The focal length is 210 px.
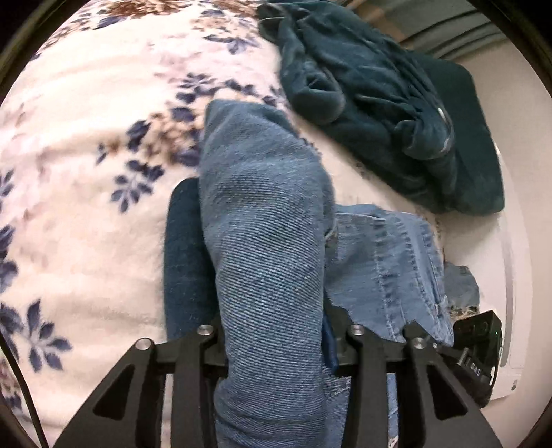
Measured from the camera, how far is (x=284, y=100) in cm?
24.4

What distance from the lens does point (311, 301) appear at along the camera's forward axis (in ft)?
0.257

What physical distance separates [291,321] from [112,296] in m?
0.112

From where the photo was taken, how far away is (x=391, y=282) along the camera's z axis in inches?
6.73

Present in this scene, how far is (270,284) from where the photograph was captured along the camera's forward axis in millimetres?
74

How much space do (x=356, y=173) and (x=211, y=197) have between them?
10.80 inches

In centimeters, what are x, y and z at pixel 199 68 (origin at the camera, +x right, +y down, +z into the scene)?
(-8.9, -18.8, 17.3)

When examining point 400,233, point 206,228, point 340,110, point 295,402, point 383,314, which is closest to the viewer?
point 295,402

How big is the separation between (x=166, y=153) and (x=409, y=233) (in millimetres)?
252

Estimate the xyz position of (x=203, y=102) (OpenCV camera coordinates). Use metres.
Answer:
(-0.073, -0.128, 0.168)

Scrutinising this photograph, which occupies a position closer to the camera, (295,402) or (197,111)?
(295,402)

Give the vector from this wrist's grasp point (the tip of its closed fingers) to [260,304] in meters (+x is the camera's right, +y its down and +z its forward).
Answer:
(-0.006, -0.010, -0.058)

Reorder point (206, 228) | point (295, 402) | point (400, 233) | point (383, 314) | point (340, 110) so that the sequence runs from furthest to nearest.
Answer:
1. point (340, 110)
2. point (400, 233)
3. point (383, 314)
4. point (206, 228)
5. point (295, 402)

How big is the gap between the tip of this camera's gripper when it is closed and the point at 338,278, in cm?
5.4

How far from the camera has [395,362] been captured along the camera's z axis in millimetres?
62

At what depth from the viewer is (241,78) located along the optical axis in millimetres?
207

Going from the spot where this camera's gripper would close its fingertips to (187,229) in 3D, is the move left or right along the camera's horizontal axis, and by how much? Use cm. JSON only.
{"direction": "left", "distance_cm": 5.0}

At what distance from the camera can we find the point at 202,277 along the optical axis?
0.107 m

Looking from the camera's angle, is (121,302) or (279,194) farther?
(121,302)

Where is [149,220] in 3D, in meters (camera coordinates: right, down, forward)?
(-0.087, -0.010, 0.125)

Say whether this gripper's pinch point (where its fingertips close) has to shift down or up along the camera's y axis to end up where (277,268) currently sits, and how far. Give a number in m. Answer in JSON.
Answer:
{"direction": "up", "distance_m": 0.022}

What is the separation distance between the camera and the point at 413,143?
0.284 m

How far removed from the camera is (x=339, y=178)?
0.883ft

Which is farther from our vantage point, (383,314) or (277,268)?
(383,314)

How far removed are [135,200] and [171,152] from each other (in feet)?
0.160

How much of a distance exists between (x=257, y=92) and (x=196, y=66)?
8.4 cm

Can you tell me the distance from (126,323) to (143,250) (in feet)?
0.164
